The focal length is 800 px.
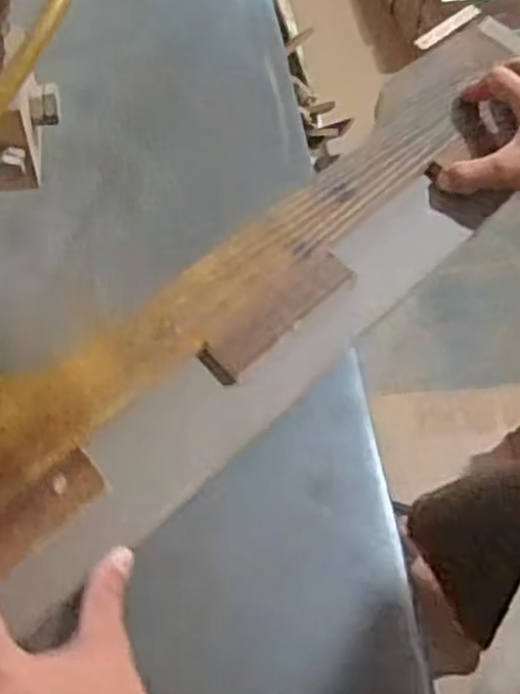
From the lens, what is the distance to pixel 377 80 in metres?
1.70

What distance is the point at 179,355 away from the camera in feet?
1.72

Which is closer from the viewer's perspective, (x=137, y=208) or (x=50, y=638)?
(x=50, y=638)

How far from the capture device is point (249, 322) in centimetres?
53.7

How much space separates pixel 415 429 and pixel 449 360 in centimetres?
37.2

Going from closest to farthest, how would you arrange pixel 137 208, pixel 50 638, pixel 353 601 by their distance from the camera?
pixel 50 638 < pixel 353 601 < pixel 137 208

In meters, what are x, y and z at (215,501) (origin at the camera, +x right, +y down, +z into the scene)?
(-0.027, 0.085, 0.505)

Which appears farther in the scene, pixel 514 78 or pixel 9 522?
pixel 514 78

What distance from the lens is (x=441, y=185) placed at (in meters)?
0.61

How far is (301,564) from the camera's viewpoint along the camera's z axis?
1.634 ft

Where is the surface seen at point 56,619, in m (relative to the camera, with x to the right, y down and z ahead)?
(-0.106, 0.134, 0.450)

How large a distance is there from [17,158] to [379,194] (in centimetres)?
32.2

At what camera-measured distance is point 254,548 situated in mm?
499

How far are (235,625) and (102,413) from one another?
0.14 meters

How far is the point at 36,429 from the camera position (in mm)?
491

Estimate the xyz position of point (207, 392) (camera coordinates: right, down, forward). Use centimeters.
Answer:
(-3.4, 2.5, 52.2)

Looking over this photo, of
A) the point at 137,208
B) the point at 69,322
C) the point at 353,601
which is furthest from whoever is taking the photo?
the point at 137,208

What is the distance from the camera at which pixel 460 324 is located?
1.75 m

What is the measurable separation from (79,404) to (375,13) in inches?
58.41

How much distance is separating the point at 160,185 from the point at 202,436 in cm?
22.1

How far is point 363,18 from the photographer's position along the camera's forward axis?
67.13 inches

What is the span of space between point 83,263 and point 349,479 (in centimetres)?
23.8

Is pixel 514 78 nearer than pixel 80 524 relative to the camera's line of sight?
No
